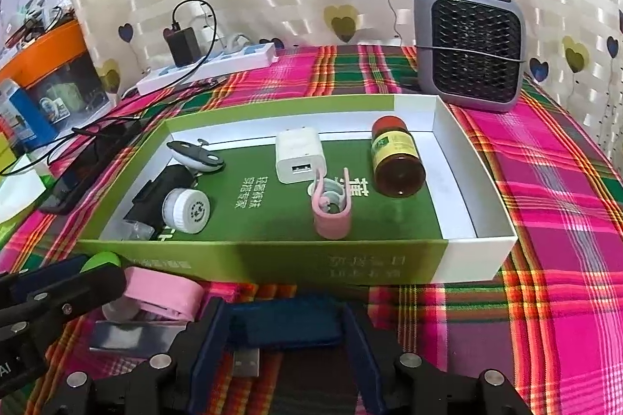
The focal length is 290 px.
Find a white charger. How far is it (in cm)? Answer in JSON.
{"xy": [298, 146], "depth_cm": 19.2}
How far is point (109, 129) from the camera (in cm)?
33.7
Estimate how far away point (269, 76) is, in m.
0.366
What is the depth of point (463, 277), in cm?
12.4
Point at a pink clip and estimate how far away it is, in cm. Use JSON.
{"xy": [171, 297], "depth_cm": 13.3}
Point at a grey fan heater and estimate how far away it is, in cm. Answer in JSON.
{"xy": [470, 28], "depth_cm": 17.4}
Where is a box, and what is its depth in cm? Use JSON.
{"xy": [476, 239], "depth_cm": 10.3}
